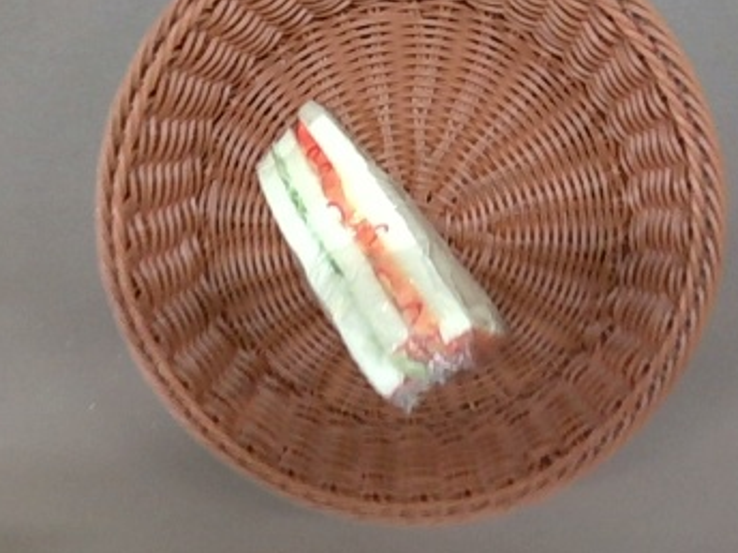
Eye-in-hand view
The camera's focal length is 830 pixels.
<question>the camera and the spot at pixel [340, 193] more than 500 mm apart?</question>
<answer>No</answer>
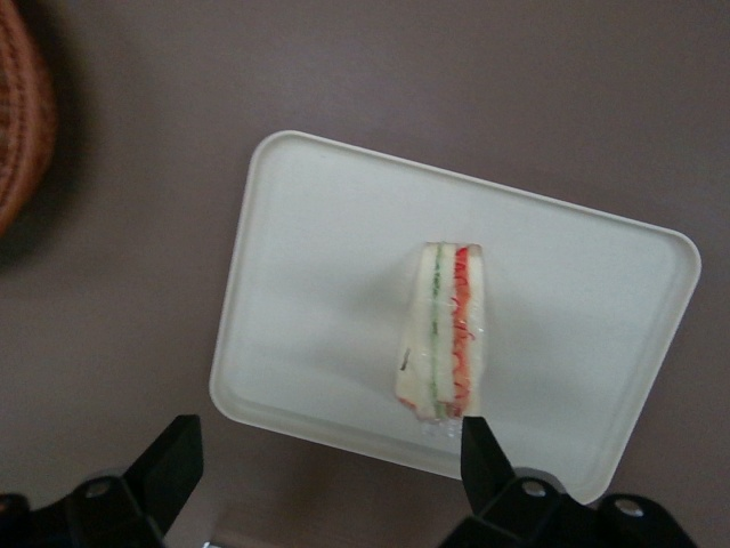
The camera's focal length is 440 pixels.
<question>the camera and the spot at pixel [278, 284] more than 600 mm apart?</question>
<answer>No</answer>
